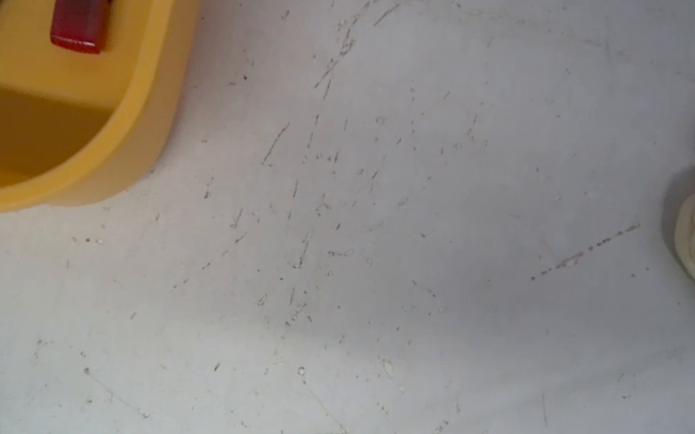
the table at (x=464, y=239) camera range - 211 mm
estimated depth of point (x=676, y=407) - 212 mm
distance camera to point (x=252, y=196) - 202 mm
